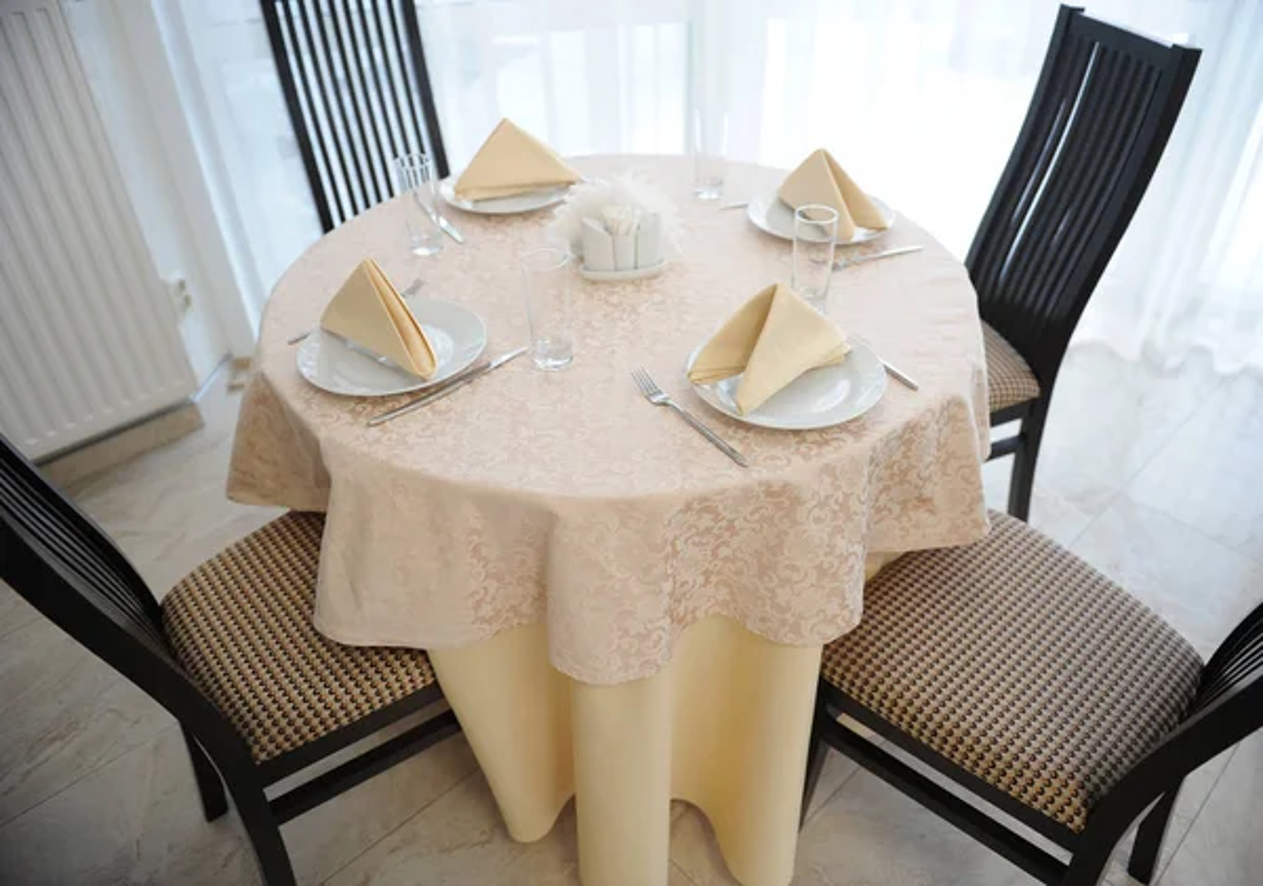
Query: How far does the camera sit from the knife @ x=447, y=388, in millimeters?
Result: 1394 mm
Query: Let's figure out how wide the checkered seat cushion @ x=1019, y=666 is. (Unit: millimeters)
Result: 389 mm
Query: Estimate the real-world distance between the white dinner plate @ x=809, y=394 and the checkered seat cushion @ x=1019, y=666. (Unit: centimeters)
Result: 40.9 cm
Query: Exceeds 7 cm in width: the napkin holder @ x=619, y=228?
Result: yes
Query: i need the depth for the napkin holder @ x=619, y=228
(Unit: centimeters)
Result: 156.6 cm
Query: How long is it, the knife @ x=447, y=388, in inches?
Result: 8.0 in
